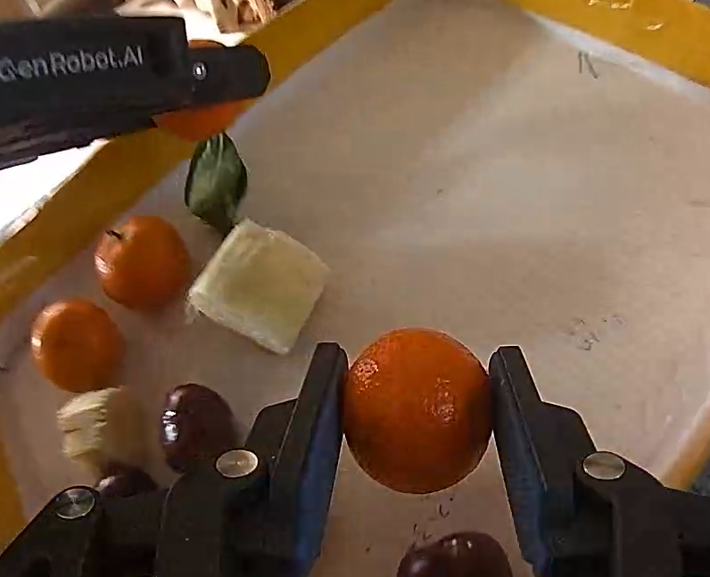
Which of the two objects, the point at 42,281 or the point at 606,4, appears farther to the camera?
the point at 42,281

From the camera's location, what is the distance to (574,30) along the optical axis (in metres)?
0.216

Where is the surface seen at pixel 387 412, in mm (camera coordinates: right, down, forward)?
(6, 24, 105)

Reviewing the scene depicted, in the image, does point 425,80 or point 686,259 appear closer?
point 686,259

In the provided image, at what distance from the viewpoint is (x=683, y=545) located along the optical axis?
0.205 ft

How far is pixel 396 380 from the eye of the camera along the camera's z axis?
10.7 centimetres

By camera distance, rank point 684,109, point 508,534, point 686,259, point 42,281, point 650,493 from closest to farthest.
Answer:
point 650,493 < point 508,534 < point 686,259 < point 684,109 < point 42,281

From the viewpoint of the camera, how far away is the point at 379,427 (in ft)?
0.345

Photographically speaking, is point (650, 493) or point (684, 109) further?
point (684, 109)

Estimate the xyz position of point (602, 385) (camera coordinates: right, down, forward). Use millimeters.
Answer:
(72, 30, 149)

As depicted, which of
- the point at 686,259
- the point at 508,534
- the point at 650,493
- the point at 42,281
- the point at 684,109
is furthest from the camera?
the point at 42,281

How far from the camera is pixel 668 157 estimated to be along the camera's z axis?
17.8cm

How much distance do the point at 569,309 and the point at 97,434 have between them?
15.7 centimetres

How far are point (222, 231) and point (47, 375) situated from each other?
91 millimetres

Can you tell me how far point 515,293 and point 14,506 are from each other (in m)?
0.200

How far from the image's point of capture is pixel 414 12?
0.255 metres

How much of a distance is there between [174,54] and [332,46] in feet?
0.554

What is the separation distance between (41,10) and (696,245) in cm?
315.3

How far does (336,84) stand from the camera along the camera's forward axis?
0.808 ft

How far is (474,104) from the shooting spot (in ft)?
0.716

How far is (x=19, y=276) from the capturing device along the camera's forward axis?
21.0cm

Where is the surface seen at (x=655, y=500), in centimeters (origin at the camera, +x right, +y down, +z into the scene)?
(4.2, 3.3, 6.8)

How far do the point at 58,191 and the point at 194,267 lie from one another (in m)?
0.070
